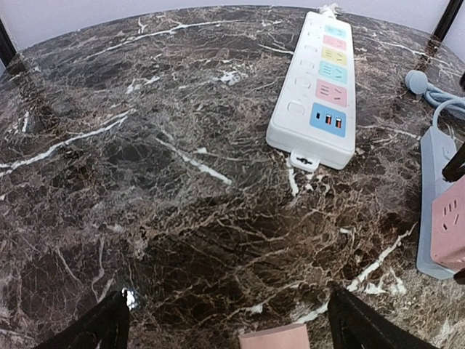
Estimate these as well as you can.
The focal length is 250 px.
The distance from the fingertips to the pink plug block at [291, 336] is 6.3 centimetres.
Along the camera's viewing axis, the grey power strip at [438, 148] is 20.4 centimetres out.
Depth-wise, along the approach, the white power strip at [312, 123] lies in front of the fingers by 14.3 centimetres.
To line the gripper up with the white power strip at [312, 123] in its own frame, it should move 7.1 centimetres to the right and 4.5 centimetres up.
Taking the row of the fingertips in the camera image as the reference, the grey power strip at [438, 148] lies above it.
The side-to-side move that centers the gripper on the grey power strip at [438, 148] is 23.0 centimetres to the right.
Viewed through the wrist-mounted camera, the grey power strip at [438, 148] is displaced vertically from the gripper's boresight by 3.1 centimetres up.
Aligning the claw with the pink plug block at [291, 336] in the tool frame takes 3.6 centimetres to the right and 5.0 centimetres down.
